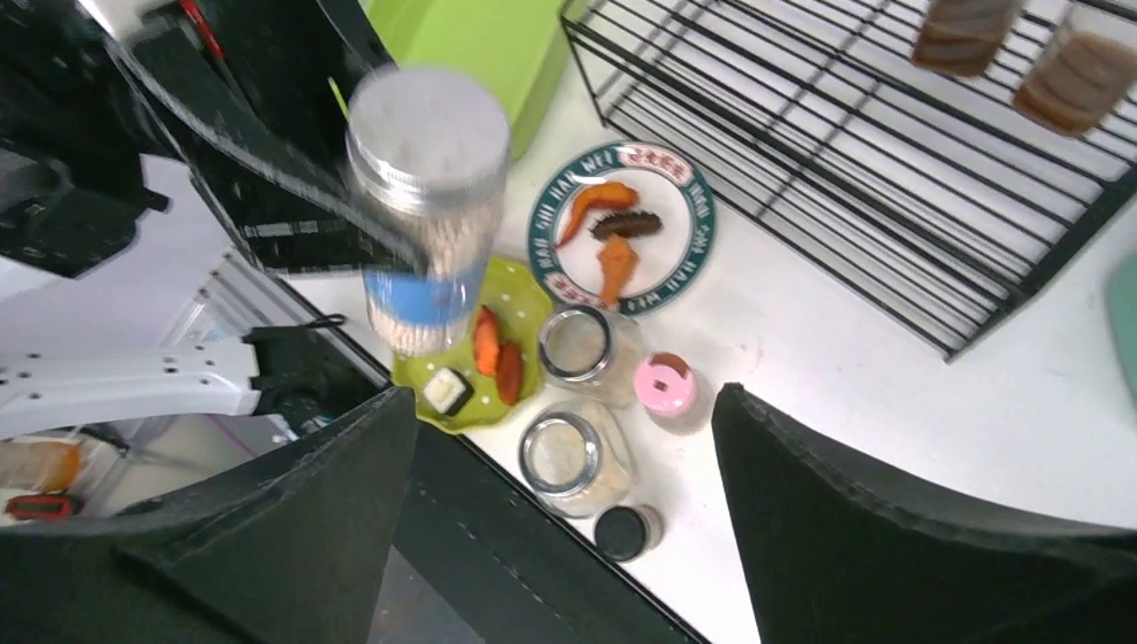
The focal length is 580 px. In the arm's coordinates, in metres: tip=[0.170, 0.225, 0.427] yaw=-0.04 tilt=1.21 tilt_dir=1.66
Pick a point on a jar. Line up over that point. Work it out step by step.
Jar: pixel (428, 124)
Spot straight below the gripper: (714, 478)
Offset right in the image ~ -0.054 m
Offset up in the image ~ 0.103 m
Image right, in the arm's axes = (cos(yaw), sin(yaw)) = (cos(-0.04), sin(-0.04)) = (0.999, -0.040)
Image up, in the arm's axes = (-sin(yaw), cos(yaw)) = (0.040, 0.999)
Move = offset right * image right + offset up * image up = -0.054 * (0.999, -0.040) + 0.103 * (0.040, 0.999) = (-0.050, 0.105) m
Goal = tip + move = (0.170, 0.225) + (-0.050, 0.105) = (0.120, 0.330) m
Distance to move = sqrt((-0.050)**2 + 0.105**2) = 0.116 m
Lined up already (within 0.02 m)? 0.116 >= 0.02, so no
